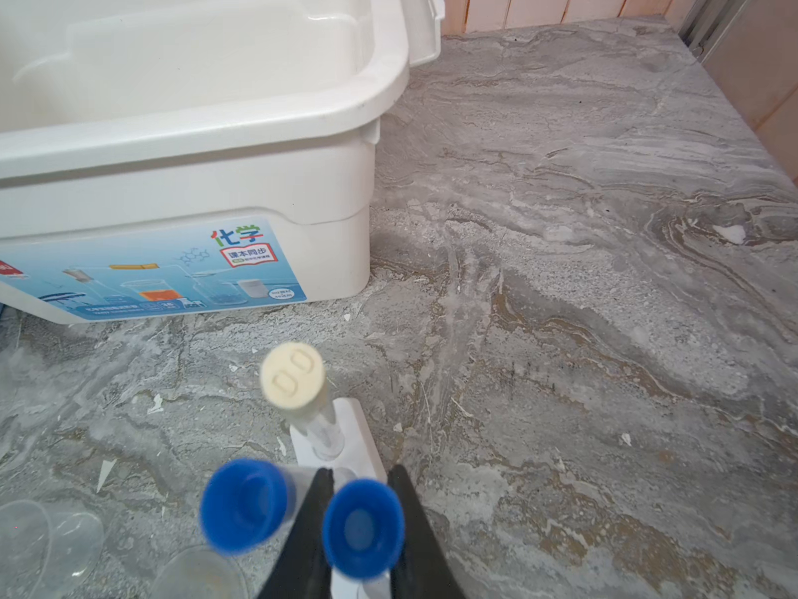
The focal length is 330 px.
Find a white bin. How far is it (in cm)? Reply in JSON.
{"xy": [141, 146], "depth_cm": 11.6}
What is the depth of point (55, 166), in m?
0.121
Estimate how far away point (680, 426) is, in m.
0.211
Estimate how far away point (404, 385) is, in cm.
23.8
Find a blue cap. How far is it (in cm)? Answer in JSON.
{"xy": [364, 525], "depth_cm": 6.8}
